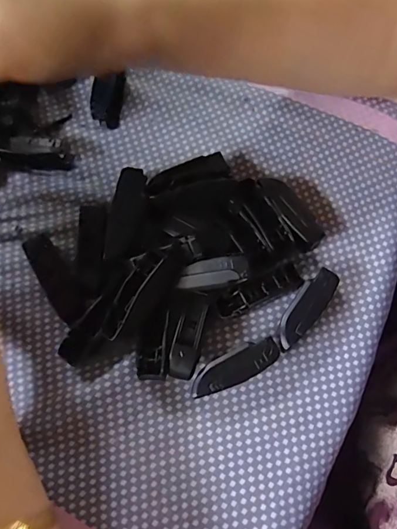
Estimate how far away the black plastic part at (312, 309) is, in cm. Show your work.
Endpoints: (333, 272), (281, 347)
Physical size ≈ 5.5 cm
Size in the image = sqrt((333 - 281)^2 + (347 - 272)^2) = 91 px
Focal length ≈ 430 px
Distance from the camera = focal length * physical size / size in the image = 430 * 5.5 / 91 = 26.0 cm
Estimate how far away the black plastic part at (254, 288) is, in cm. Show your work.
Endpoints: (217, 310), (299, 272)
Physical size ≈ 5.5 cm
Size in the image = sqrt((299 - 217)^2 + (310 - 272)^2) = 90 px
Distance from the camera = focal length * physical size / size in the image = 430 * 5.5 / 90 = 26.3 cm
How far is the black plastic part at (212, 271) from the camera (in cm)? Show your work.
Endpoints: (178, 280), (248, 268)
Physical size ≈ 4.1 cm
Size in the image = sqrt((248 - 178)^2 + (280 - 268)^2) = 71 px
Distance from the camera = focal length * physical size / size in the image = 430 * 4.1 / 71 = 24.8 cm
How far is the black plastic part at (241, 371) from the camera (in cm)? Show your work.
Endpoints: (191, 390), (279, 346)
Physical size ≈ 5.7 cm
Size in the image = sqrt((279 - 191)^2 + (390 - 346)^2) = 98 px
Distance from the camera = focal length * physical size / size in the image = 430 * 5.7 / 98 = 25.0 cm
